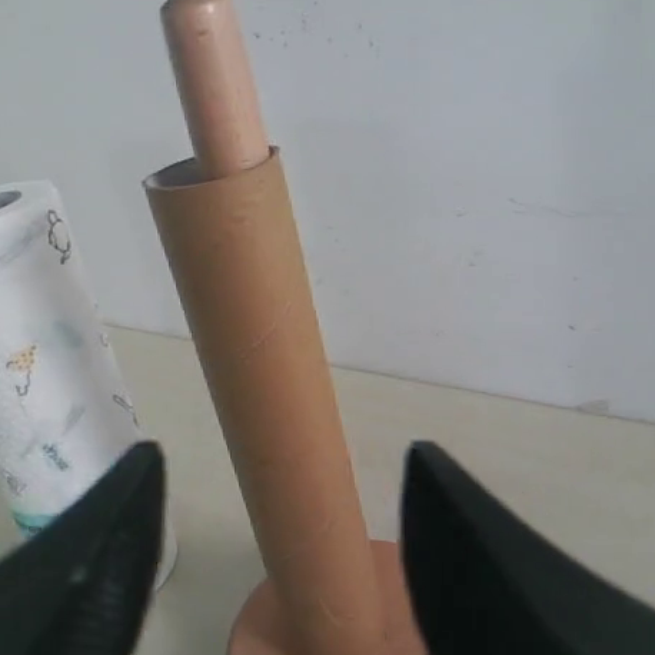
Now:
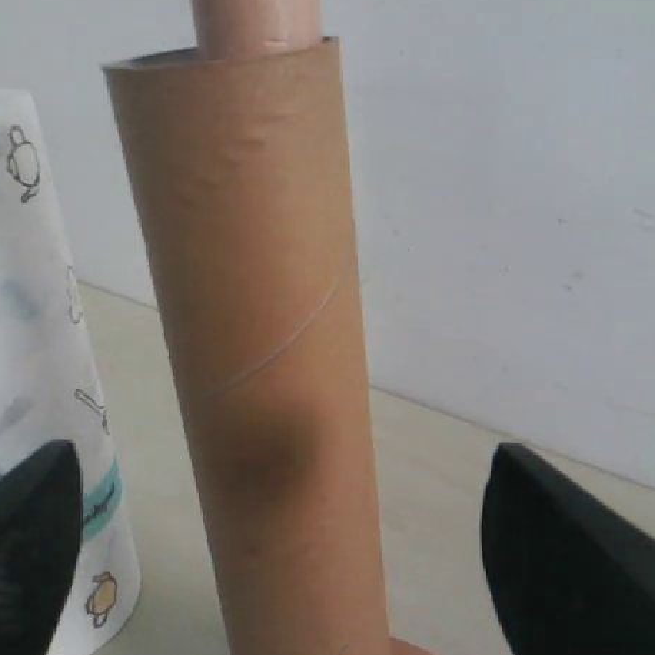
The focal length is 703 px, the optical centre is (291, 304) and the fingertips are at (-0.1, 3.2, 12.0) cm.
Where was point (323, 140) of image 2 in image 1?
[278, 210]
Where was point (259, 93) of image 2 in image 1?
[239, 192]
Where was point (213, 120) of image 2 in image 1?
[215, 211]
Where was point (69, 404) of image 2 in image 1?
[110, 406]
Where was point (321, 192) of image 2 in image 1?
[280, 239]
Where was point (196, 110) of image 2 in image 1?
[205, 207]
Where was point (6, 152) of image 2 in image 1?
[47, 230]
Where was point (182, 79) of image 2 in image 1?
[195, 193]
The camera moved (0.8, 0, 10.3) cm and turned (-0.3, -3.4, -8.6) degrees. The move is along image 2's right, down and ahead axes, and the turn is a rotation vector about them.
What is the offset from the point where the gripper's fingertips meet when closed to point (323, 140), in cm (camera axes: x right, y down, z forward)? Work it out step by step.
Same point in image 1: (278, 210)
Lens distortion: small
Without the rotation = (278, 210) rotated by (0.3, 3.4, 8.6) degrees = (334, 208)
Shift in y = 208 - 140 = 68 px
Pixels from centre = 208 - 304 = -96 px
Depth = (focal length * move down - pixels from centre * move ahead) / shift = (703 * 0 - (-96) * 10.3) / 68 = (0 - (-988.8)) / 68 = 988.8 / 68 = 14.5 cm
Right of the camera = (x - centre x) * depth / focal length = (323 - 291) * 14.5 / 703 = 0.7 cm
Down from the camera = (y - centre y) * depth / focal length = (140 - 304) * 14.5 / 703 = -3.4 cm
From the fingertips = (right, down, depth) - fingertips = (0.7, -3.4, 14.5) - (-0.1, 3.2, 12.0) = (0.8, -6.6, 2.5) cm
Would the fingertips close on that exact spot? no
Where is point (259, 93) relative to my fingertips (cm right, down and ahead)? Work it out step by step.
Same point in image 1: (239, 192)
Lens distortion: small
Without the rotation = (239, 192) rotated by (0.3, 3.4, 8.6) degrees = (298, 185)
Shift in y = 185 - 93 = 92 px
Pixels from centre = 185 - 304 = -119 px
Depth = (focal length * move down - pixels from centre * move ahead) / shift = (703 * 0 - (-119) * 10.3) / 92 = (0 - (-1225.7)) / 92 = 1225.7 / 92 = 13.3 cm
Right of the camera = (x - centre x) * depth / focal length = (259 - 291) * 13.3 / 703 = -0.6 cm
Down from the camera = (y - centre y) * depth / focal length = (93 - 304) * 13.3 / 703 = -4.0 cm
From the fingertips = (right, down, depth) - fingertips = (-0.6, -4.0, 13.3) - (-0.1, 3.2, 12.0) = (-0.5, -7.2, 1.3) cm
Would the fingertips close on that exact spot? no
